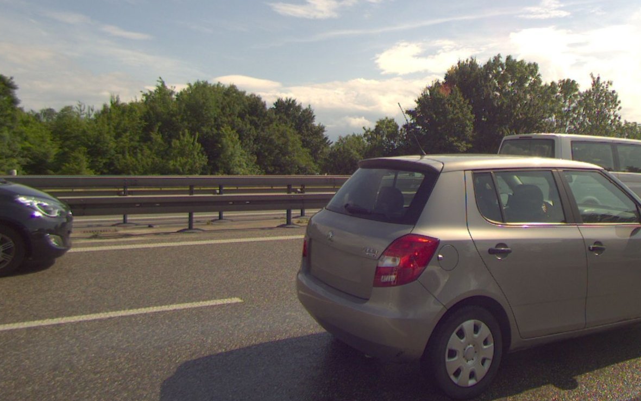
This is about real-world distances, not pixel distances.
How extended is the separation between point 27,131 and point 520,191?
2434 inches

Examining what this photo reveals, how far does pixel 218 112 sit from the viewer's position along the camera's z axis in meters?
57.8

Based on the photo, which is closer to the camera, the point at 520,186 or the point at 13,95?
the point at 520,186

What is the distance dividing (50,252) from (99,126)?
157 feet

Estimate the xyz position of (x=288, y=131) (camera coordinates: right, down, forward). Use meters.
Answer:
(-3.64, -7.61, 62.22)

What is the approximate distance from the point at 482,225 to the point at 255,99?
5945 cm

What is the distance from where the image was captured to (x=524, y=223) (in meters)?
3.48

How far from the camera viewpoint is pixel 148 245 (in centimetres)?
863

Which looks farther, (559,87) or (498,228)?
(559,87)

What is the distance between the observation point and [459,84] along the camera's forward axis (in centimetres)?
4911

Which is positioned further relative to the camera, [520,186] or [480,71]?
[480,71]

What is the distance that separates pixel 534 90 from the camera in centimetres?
5142

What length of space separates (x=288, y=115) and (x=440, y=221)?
243 feet

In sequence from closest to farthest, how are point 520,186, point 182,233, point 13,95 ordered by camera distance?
point 520,186, point 182,233, point 13,95

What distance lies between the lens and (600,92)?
5272 cm

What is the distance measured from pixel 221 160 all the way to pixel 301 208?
4989cm

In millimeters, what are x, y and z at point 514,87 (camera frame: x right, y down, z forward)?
(18452, -10325, 48740)

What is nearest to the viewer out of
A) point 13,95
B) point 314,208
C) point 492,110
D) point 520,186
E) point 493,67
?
point 314,208

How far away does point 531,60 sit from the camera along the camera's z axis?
50721mm

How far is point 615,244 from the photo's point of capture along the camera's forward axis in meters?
3.93

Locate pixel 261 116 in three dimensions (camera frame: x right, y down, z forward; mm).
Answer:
(-6521, -9008, 60482)

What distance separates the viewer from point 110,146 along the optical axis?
51.0m

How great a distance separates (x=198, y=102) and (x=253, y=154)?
773cm
